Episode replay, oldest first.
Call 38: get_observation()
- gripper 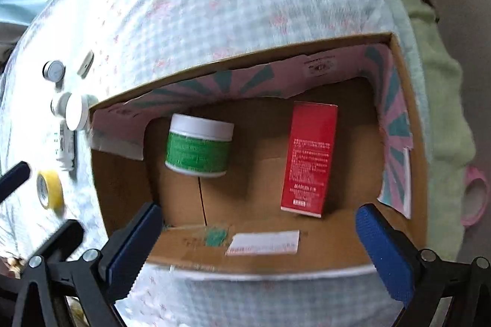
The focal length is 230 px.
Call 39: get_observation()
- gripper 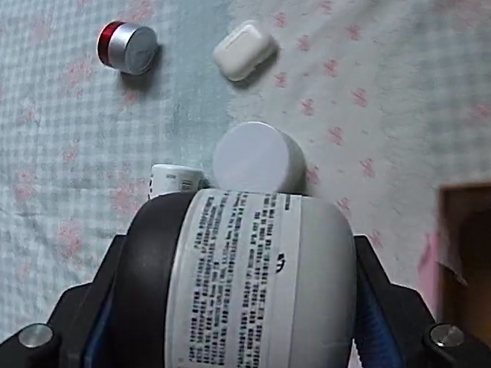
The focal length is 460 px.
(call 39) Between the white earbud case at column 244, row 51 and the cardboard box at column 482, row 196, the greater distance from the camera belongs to the white earbud case.
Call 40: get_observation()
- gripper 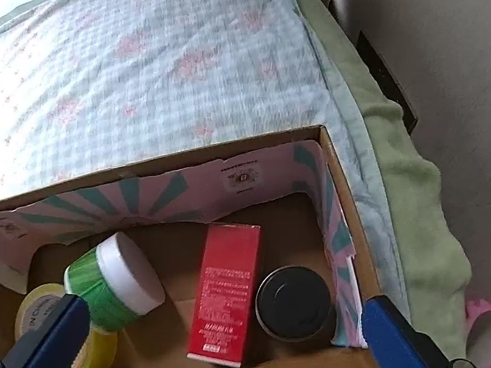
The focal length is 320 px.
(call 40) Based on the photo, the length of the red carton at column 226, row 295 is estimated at 10.5 centimetres.
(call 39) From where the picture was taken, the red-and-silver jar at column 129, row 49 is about 44.7 centimetres away.
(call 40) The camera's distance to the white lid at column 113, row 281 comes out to 21.7 centimetres.
